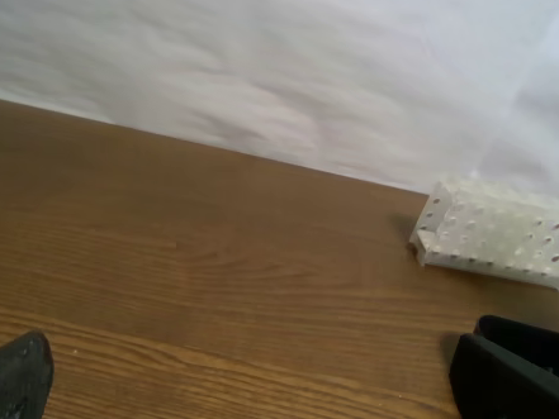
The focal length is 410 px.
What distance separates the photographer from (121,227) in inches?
16.01

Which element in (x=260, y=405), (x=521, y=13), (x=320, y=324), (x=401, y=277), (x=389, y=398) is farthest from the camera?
(x=521, y=13)

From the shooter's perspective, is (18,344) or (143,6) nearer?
(18,344)

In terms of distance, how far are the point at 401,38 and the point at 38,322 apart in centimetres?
52.4

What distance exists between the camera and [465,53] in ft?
1.828

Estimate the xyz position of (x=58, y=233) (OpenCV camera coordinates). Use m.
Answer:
(-0.211, 0.023, 0.376)

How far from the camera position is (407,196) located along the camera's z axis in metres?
0.636

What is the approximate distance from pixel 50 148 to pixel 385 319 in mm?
453

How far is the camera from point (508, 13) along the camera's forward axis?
535 millimetres

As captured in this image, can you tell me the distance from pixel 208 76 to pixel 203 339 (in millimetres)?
400

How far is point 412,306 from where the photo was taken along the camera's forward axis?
0.408m

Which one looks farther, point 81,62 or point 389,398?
point 81,62

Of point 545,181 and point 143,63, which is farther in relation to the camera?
point 545,181

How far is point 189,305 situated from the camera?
339 millimetres

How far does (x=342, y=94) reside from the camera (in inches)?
23.09

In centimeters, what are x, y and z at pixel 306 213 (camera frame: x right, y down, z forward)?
(3.2, 0.5, 52.1)

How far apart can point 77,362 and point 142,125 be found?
43.2 cm

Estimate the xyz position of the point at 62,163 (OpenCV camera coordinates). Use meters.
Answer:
(-0.268, -0.056, 0.488)

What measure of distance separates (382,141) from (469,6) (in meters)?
0.198

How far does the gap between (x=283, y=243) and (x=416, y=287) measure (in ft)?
0.476

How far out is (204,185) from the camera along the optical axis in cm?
52.1

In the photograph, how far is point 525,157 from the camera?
62.5cm

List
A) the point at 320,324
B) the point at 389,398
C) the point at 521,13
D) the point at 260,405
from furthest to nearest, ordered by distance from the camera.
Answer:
the point at 521,13
the point at 320,324
the point at 389,398
the point at 260,405
